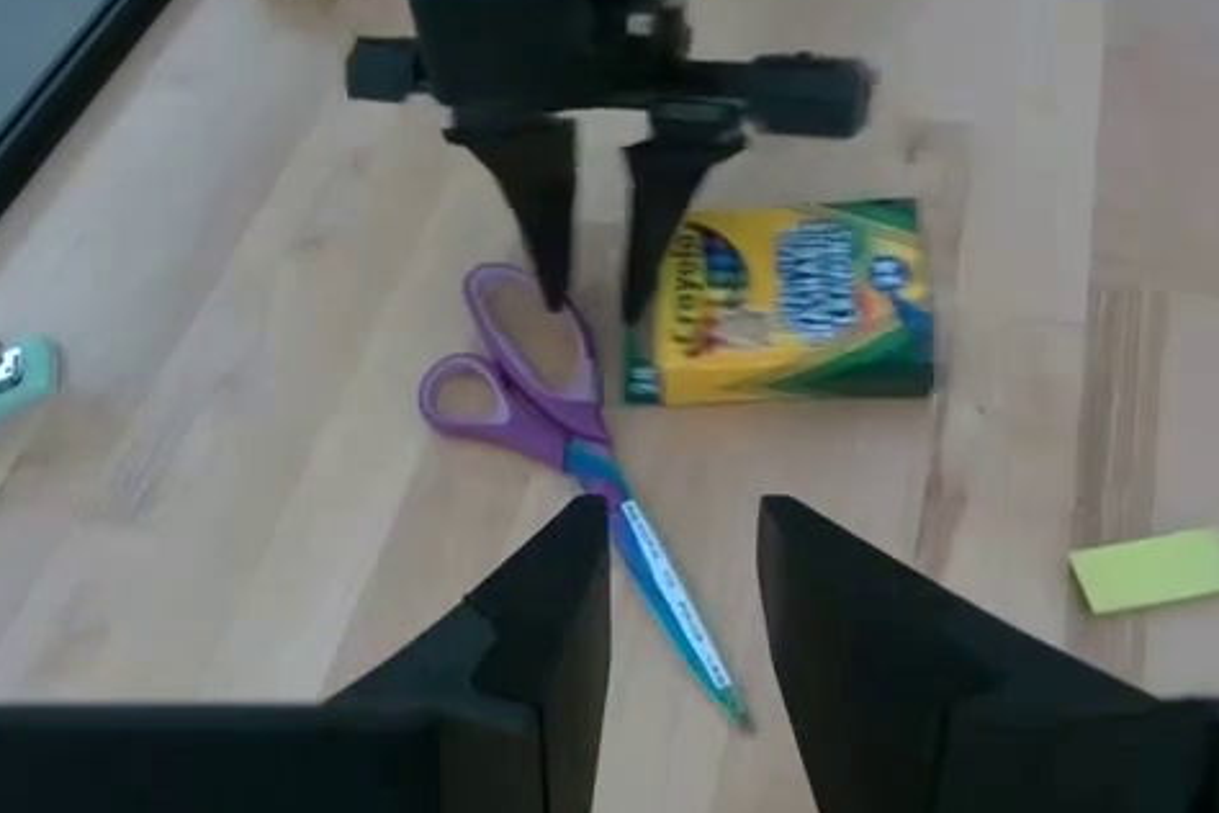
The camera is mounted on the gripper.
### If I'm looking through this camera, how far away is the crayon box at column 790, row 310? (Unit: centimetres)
I'd say 30.0 cm.

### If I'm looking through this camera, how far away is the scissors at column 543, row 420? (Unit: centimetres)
I'd say 32.0 cm.

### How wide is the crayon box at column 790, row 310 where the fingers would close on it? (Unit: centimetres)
It's about 10.0 cm across.

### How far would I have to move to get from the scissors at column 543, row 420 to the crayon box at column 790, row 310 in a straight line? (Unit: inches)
Just about 4.0 in.

